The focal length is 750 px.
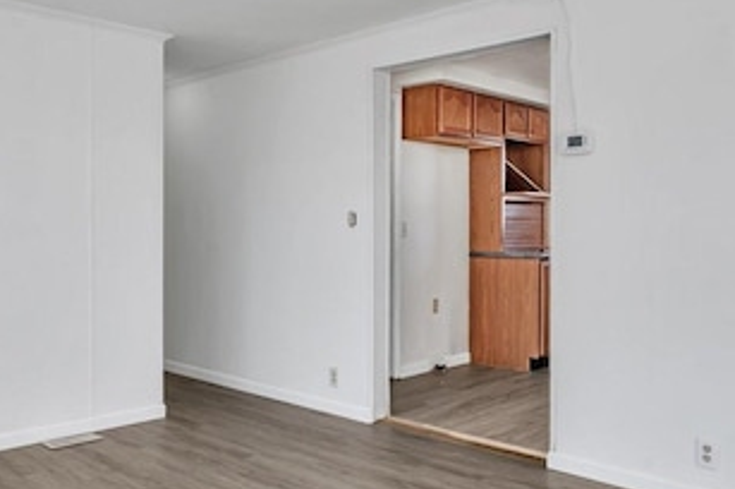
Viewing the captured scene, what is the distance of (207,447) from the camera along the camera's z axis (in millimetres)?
4054

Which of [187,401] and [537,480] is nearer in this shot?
[537,480]

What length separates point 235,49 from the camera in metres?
4.99

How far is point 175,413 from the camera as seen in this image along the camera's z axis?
473 centimetres

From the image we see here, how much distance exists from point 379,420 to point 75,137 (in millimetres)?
2533

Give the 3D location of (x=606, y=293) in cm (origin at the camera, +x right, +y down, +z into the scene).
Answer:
(110, 23, 373)

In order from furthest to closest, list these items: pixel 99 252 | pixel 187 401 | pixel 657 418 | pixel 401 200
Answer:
pixel 401 200, pixel 187 401, pixel 99 252, pixel 657 418

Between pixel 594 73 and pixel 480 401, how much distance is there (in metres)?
2.50

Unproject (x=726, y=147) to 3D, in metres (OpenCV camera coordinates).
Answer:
(1.47, -0.41, 3.38)

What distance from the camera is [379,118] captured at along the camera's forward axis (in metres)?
4.71

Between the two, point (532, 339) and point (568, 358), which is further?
point (532, 339)

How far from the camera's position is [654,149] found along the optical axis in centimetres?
358

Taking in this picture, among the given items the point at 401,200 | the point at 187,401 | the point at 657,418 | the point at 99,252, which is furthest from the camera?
the point at 401,200

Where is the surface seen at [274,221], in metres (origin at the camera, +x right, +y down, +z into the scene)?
(-0.68, -0.16, 5.22)

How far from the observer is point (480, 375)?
20.6 ft

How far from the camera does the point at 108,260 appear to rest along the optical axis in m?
4.32

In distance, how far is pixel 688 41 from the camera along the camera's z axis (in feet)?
11.4

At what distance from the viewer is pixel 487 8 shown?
4.13 m

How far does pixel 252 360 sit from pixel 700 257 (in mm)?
3073

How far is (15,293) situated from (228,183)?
6.60ft

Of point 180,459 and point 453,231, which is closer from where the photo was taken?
point 180,459

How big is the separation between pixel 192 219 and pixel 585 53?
325 cm

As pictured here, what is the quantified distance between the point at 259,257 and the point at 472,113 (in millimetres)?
2194
